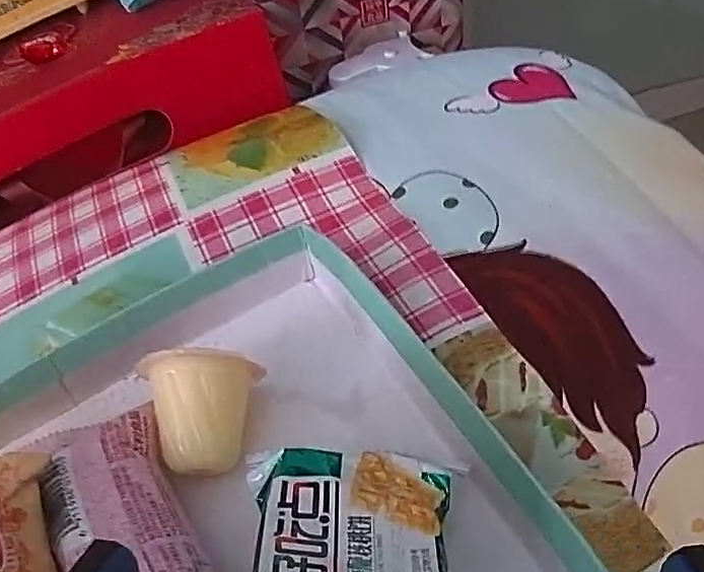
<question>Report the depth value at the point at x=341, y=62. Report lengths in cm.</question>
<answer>Roughly 52.7 cm</answer>
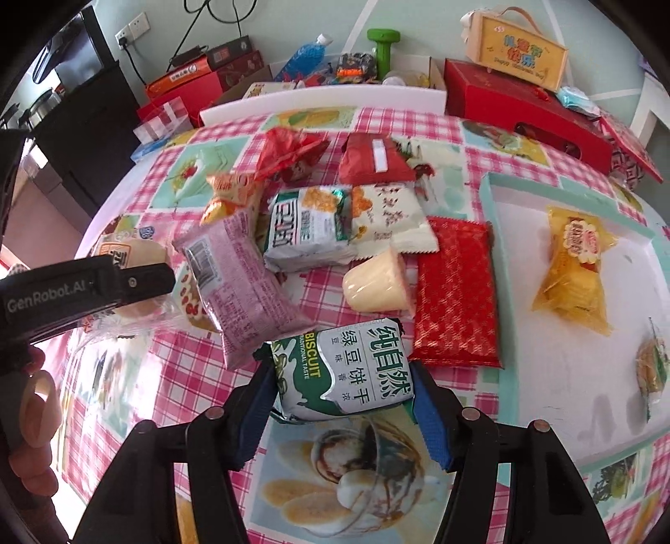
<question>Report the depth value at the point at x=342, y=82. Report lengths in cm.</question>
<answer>Roughly 37.3 cm</answer>
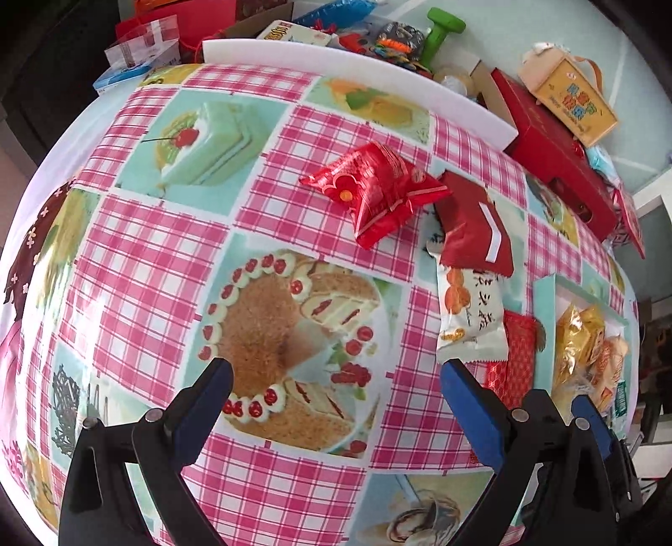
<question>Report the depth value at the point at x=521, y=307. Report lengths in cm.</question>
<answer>Roughly 18.8 cm</answer>
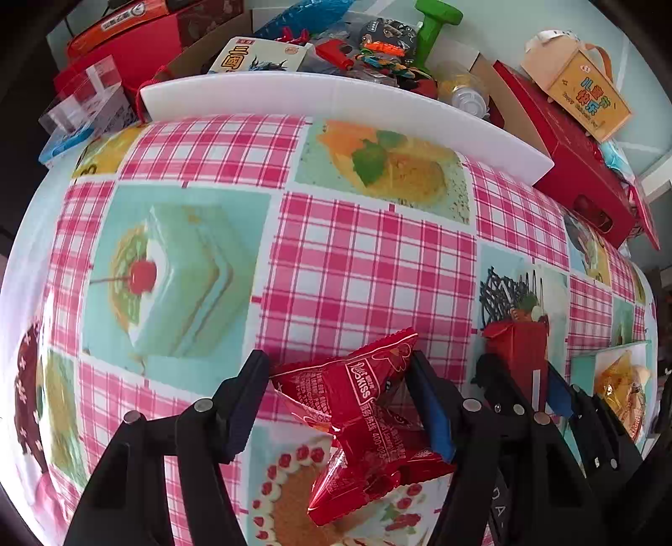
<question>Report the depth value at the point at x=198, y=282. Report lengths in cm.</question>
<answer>Roughly 12.5 cm</answer>
